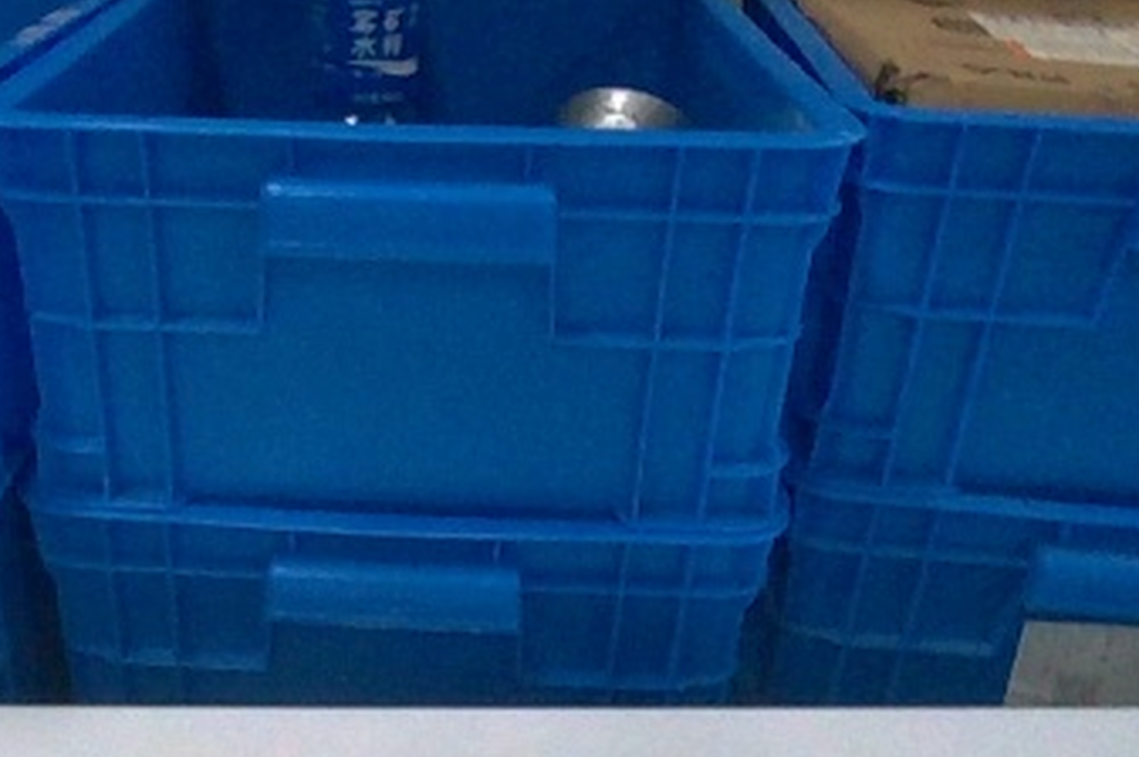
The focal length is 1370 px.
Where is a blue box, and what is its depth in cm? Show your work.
Location: (495, 312)
Edges: (18, 238), (819, 238)
Size in the image = 819 - 18 = 801 px
Physical size ≈ 28.8 cm
Depth = focal length × physical size / size in the image = 1370 × 28.8 / 801 = 49.3 cm
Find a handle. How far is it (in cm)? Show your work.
Location: (305, 589)
Edges: (267, 591), (517, 603)
Size in the image = √((517 - 267)² + (603 - 591)²) = 250 px
Physical size ≈ 10.0 cm
Depth = focal length × physical size / size in the image = 1370 × 10.0 / 250 = 54.8 cm
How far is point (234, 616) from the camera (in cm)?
57.4
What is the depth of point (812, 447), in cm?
56.8
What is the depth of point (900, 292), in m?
0.531
